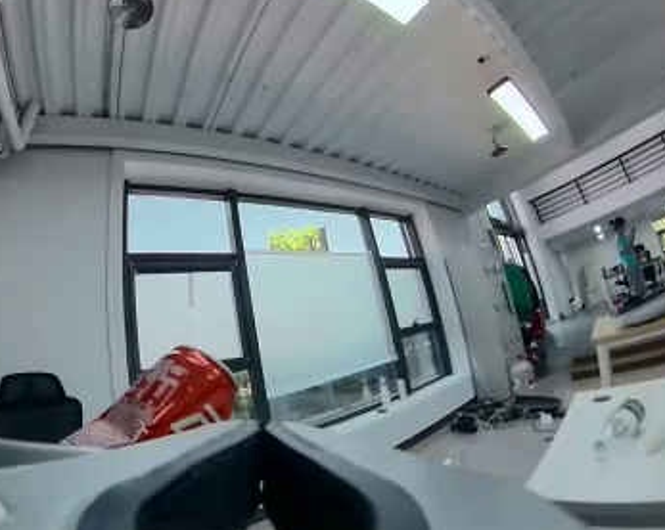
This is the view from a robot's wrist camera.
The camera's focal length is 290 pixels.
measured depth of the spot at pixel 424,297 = 3.71 meters
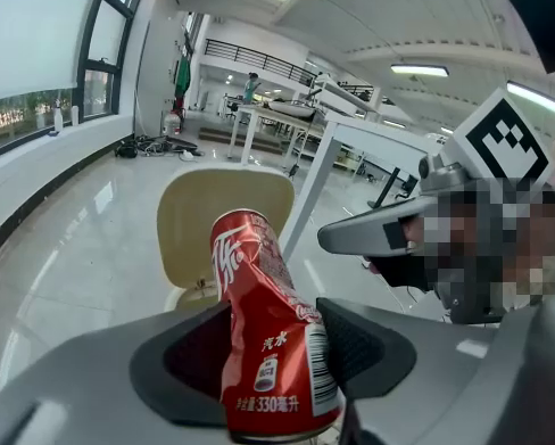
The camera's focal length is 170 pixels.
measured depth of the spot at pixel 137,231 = 0.78 meters
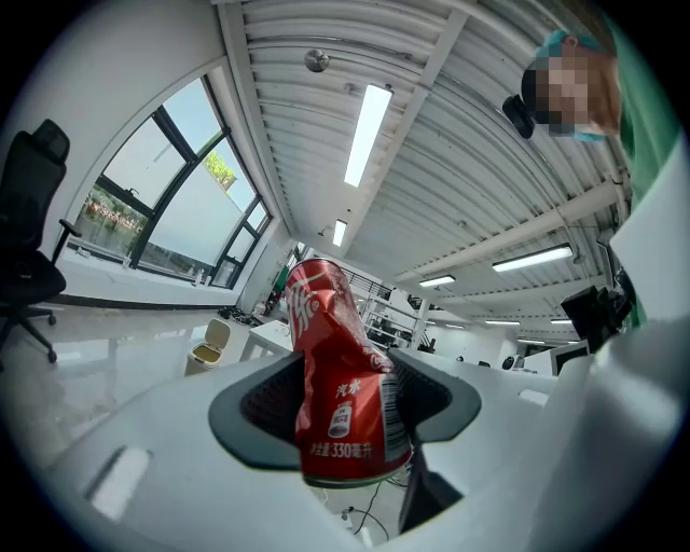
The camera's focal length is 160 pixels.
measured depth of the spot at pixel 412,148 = 1.39 meters
